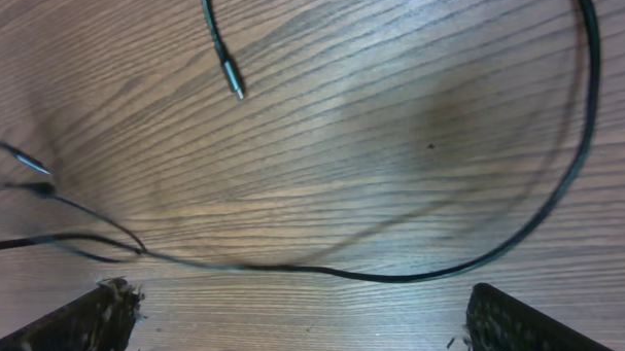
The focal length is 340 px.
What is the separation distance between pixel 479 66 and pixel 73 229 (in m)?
0.42

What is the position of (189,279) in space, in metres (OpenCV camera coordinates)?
(-0.125, 0.106, 0.336)

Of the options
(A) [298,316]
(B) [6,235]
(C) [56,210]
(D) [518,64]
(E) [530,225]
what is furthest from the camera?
(B) [6,235]

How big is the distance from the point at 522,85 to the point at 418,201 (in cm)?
9.6

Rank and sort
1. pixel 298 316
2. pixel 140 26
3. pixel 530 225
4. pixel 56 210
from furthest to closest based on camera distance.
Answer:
pixel 56 210
pixel 298 316
pixel 140 26
pixel 530 225

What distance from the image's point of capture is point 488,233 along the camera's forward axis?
233 millimetres

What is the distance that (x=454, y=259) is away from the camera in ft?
0.81

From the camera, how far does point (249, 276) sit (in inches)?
12.21

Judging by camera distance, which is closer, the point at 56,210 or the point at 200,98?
the point at 200,98

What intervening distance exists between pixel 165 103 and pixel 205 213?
0.10m

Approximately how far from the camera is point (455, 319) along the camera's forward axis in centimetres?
26.1

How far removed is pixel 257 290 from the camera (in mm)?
313

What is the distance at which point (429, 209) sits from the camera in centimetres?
23.9

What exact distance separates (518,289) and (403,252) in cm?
8.3

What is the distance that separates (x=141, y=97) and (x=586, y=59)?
314 mm

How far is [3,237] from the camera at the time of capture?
0.41 meters

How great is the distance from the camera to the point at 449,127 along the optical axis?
0.22 metres

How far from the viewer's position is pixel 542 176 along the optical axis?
21.1cm

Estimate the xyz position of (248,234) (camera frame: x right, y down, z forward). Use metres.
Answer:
(-0.057, 0.052, 0.295)

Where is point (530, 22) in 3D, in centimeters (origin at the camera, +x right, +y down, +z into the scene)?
(12.3, -8.6, 18.8)

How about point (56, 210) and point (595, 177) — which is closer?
point (595, 177)

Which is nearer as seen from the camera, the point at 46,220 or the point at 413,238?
the point at 413,238

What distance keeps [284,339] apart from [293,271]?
0.268ft
